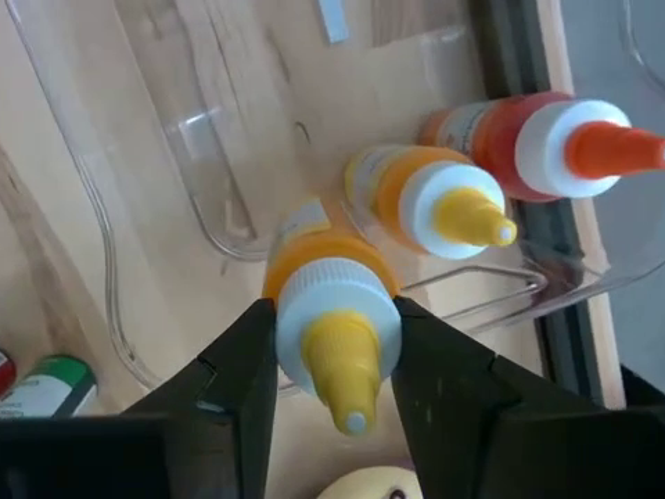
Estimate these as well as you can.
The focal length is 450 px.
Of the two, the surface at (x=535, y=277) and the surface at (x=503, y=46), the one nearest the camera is the surface at (x=503, y=46).
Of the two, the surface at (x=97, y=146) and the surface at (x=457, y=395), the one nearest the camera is the surface at (x=457, y=395).
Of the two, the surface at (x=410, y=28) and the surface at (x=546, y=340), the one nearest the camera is the surface at (x=410, y=28).
